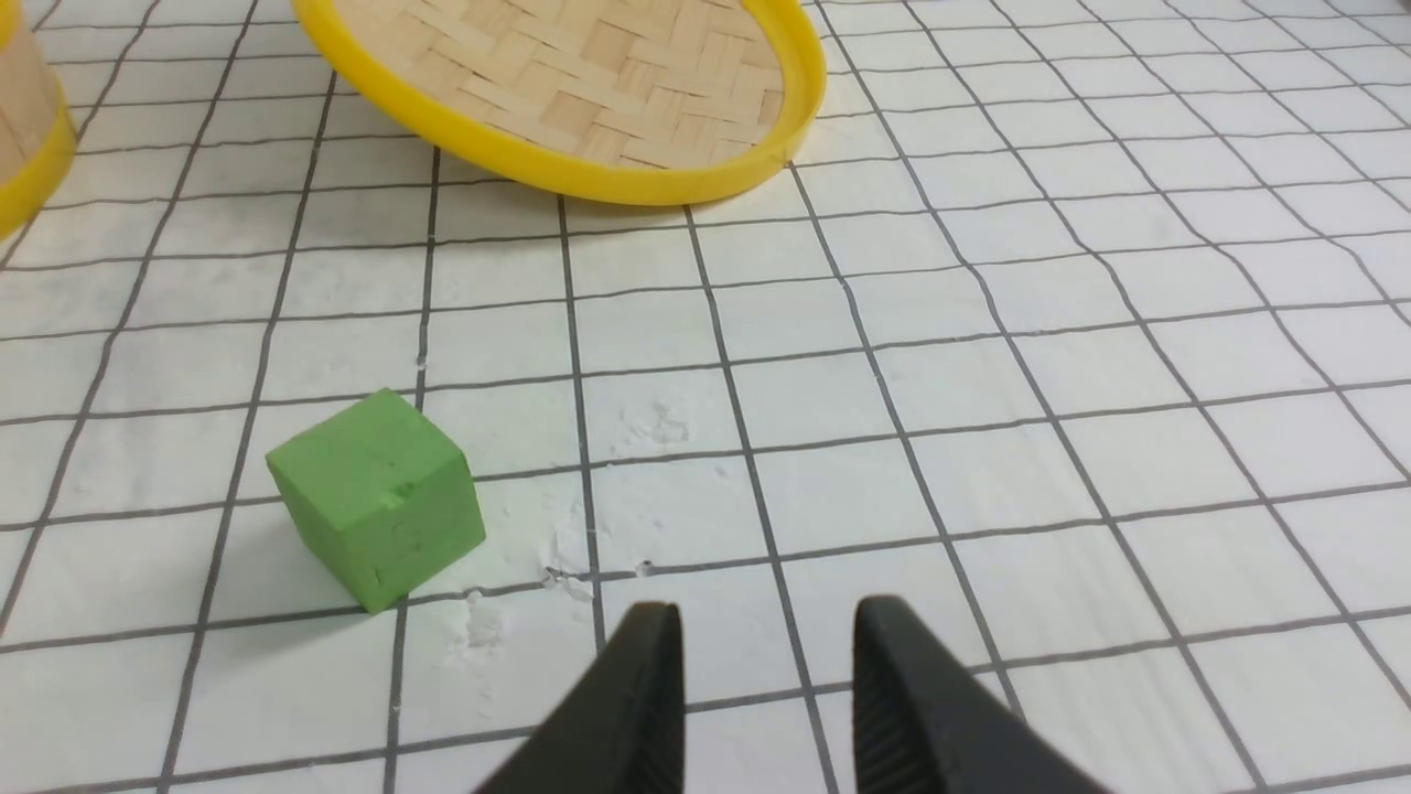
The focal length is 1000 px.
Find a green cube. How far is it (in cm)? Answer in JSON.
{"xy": [377, 497], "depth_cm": 23.2}
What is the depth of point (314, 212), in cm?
37.5
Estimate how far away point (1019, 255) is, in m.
0.368
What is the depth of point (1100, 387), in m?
0.317
